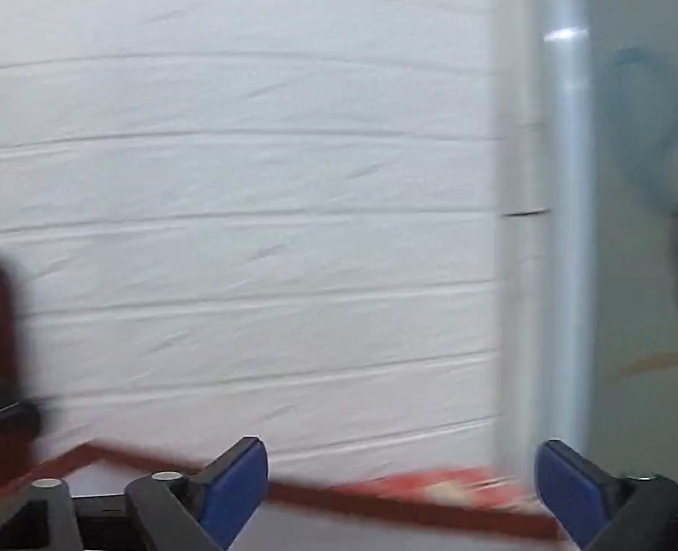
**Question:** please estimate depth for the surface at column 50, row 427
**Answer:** Roughly 0.446 meters.

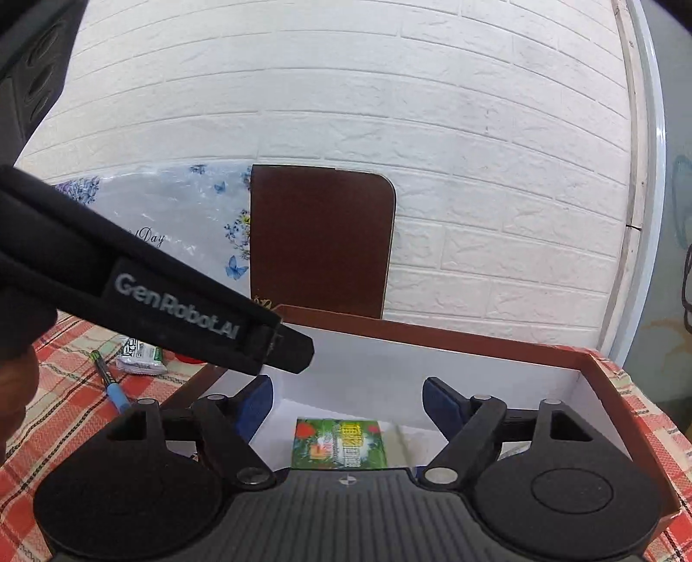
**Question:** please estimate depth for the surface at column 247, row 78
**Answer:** Roughly 0.392 meters.

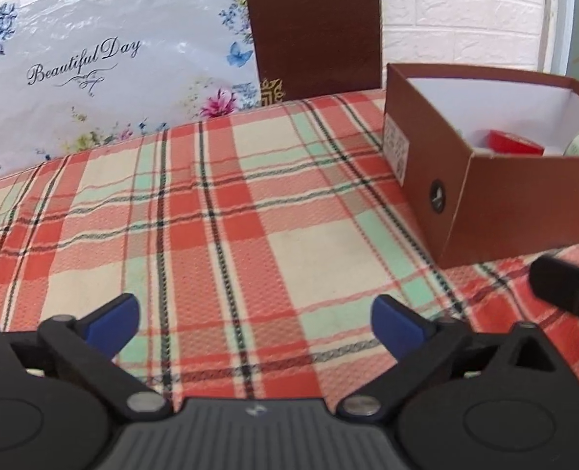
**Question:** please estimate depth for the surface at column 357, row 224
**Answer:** Roughly 0.314 meters.

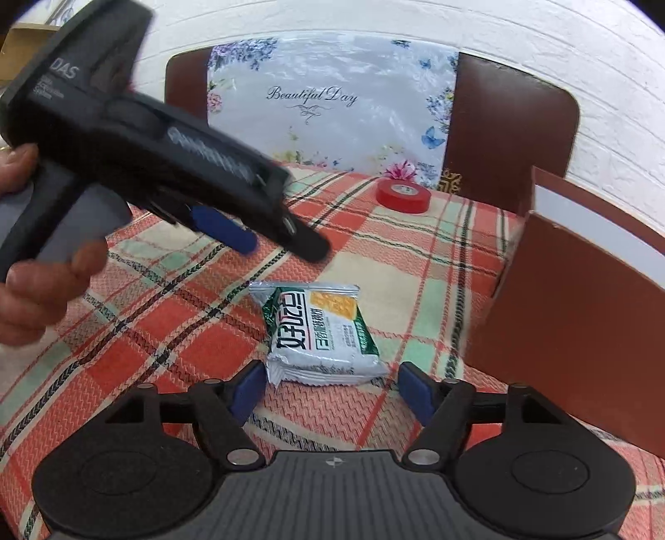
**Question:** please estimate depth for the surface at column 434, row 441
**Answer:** Roughly 0.060 meters.

